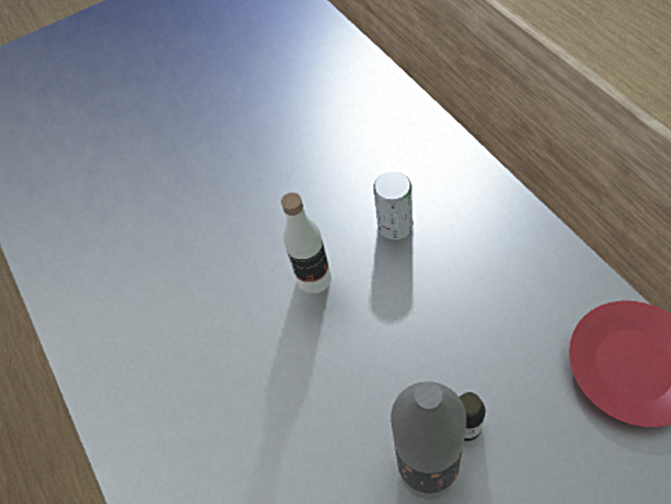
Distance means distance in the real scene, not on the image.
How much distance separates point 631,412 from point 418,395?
437 millimetres

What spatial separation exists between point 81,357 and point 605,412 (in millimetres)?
841

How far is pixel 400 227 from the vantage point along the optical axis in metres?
1.13

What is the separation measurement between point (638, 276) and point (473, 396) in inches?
24.23

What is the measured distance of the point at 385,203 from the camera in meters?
1.07

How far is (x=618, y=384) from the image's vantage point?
97.4cm

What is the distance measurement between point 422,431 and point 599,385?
1.307 ft

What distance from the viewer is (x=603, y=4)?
2305 millimetres

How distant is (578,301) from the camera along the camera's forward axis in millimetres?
1058

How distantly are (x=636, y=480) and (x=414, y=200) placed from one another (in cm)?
58.5

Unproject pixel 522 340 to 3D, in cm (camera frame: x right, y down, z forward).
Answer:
(30.1, 14.3, 103.4)

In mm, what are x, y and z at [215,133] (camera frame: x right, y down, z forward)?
(-247, -245, 1353)

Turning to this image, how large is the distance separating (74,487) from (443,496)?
1065 mm

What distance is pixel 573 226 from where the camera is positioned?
1.42 meters

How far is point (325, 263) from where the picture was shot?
1078mm

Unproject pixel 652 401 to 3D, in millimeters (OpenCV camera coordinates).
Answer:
(475, 224, 954)

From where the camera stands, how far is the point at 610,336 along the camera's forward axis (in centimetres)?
101.5

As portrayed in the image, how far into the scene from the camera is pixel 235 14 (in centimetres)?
155.2
